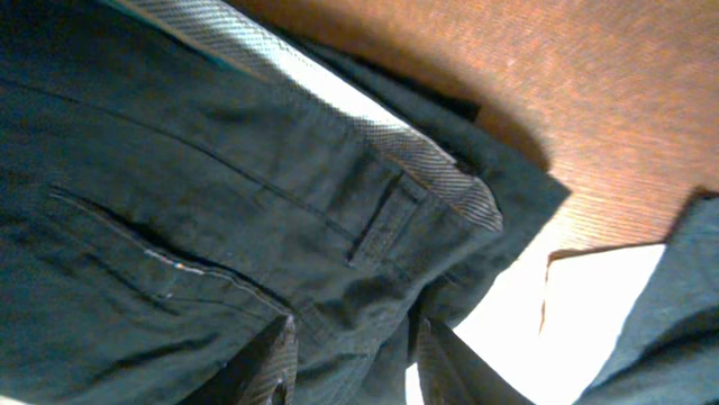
the dark cloth at pixel (200, 192) L-R distance from jaws ... Left 0.08 metres.
axial distance tip to the dark cloth at pixel (200, 192) ... 0.10 metres.
